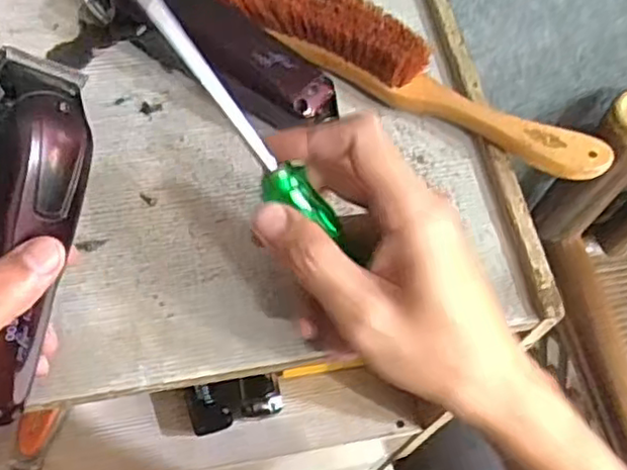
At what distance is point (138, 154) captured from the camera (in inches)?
15.53

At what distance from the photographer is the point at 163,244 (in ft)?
1.219

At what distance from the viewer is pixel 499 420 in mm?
293

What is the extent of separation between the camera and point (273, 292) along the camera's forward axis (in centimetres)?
36.0

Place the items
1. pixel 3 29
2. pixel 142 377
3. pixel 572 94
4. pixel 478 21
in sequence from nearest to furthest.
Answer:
pixel 142 377 → pixel 3 29 → pixel 478 21 → pixel 572 94

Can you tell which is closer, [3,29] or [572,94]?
[3,29]

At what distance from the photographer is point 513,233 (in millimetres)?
384

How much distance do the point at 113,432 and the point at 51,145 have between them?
0.380 metres

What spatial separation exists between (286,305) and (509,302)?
0.400ft

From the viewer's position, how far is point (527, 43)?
2.271ft

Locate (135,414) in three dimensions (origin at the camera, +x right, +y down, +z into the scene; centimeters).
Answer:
(-15.8, 15.9, 59.7)

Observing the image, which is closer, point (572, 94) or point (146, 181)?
point (146, 181)

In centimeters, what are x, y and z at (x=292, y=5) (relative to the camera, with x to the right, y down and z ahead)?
(-1.2, -13.4, 39.8)

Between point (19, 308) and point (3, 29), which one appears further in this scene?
point (3, 29)

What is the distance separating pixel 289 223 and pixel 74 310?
0.135 meters

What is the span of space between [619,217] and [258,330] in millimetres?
808

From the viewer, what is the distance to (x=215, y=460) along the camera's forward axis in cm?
58.8

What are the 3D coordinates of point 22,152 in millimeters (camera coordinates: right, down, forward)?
(-123, -35, 285)

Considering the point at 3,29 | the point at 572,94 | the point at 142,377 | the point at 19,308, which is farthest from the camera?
the point at 572,94

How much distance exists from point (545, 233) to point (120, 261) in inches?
28.10

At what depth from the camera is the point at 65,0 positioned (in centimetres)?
43.9

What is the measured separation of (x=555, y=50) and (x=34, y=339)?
60.5cm

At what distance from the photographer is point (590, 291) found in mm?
898
